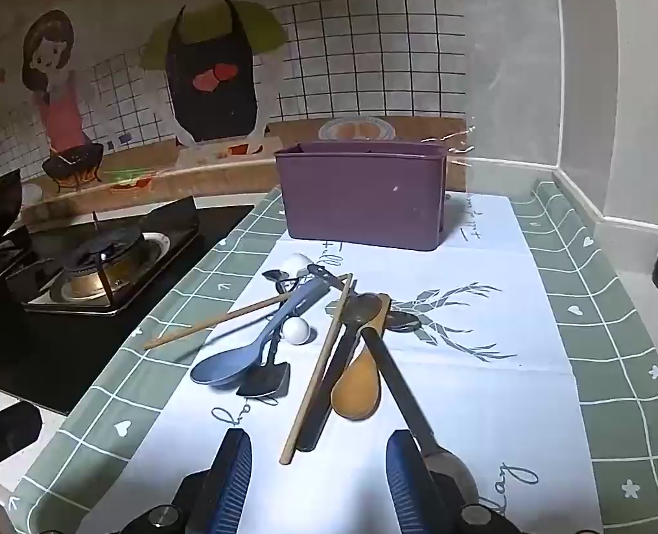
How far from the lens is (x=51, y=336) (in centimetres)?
36.2

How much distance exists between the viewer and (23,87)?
66.0 centimetres

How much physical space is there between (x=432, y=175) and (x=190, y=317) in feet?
0.908

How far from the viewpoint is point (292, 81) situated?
0.580 meters

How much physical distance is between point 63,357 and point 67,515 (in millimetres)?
193

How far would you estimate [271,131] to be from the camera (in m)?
0.630

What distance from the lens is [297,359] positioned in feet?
0.987

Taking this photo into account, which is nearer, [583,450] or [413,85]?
[583,450]

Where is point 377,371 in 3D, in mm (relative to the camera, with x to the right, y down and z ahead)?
(35, 73, 275)

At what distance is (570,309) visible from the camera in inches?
12.69

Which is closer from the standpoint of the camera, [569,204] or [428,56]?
[569,204]

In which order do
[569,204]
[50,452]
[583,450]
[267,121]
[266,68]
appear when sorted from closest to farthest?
1. [583,450]
2. [50,452]
3. [569,204]
4. [266,68]
5. [267,121]

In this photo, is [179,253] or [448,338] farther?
[179,253]

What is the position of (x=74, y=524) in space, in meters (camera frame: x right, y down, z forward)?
(-0.159, 0.151, 0.170)

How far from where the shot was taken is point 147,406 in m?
0.268

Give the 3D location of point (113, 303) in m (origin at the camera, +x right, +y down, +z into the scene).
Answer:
(-0.231, 0.032, 0.383)

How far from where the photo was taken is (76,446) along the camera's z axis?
0.228 m

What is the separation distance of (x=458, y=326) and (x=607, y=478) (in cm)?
17.6

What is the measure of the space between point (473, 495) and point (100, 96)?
849 millimetres

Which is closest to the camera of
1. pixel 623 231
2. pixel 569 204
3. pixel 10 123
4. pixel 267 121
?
pixel 623 231

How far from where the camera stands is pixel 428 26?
0.491m

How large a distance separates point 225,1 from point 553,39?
491mm

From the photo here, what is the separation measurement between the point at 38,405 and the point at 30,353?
0.097 m
